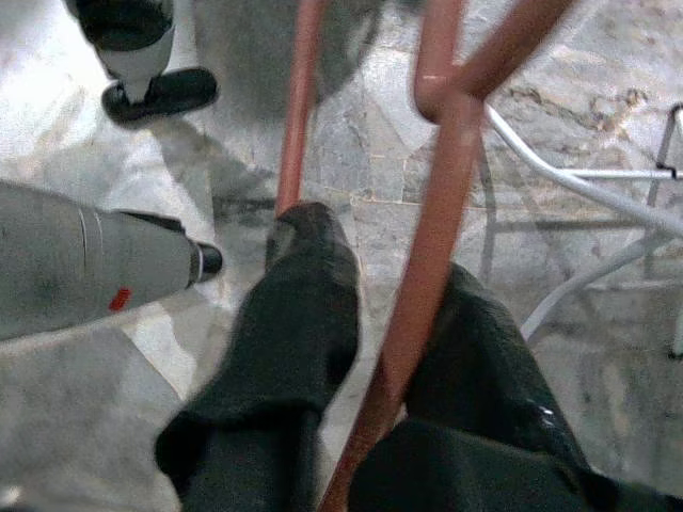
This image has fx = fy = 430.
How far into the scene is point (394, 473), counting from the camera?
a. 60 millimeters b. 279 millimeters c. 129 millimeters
a. 60 millimeters
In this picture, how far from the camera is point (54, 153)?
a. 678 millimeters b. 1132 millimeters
a. 678 millimeters
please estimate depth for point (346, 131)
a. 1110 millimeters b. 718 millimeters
b. 718 millimeters
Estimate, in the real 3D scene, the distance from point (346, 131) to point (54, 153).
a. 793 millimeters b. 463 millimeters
b. 463 millimeters
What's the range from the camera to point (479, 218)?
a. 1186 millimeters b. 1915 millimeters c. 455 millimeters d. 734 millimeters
d. 734 millimeters
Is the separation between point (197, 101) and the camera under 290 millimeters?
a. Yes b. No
b. No
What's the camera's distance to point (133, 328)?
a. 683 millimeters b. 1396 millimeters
a. 683 millimeters
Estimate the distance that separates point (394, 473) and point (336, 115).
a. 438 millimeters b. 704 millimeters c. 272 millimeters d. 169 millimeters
b. 704 millimeters
